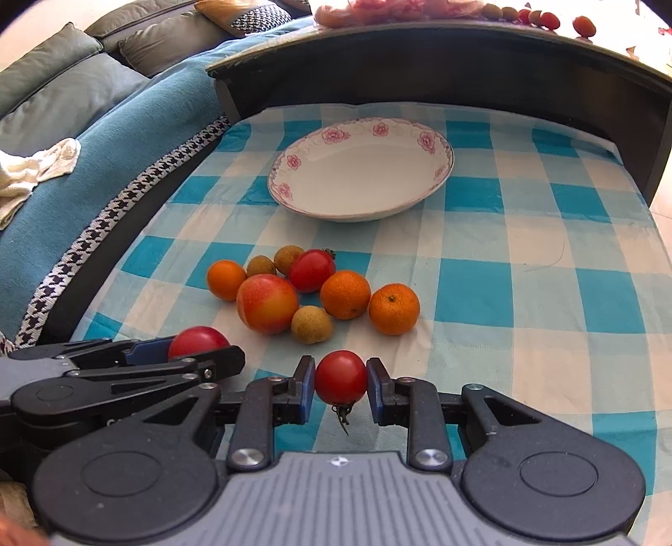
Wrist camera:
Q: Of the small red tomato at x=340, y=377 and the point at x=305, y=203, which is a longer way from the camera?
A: point at x=305, y=203
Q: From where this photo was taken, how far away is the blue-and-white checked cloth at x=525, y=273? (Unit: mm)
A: 206
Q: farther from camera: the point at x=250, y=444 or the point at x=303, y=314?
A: point at x=303, y=314
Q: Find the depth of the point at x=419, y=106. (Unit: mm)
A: 328
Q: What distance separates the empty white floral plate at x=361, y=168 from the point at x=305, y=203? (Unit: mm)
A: 77
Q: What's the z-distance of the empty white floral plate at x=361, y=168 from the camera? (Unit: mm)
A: 317
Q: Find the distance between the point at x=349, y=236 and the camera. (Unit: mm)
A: 272
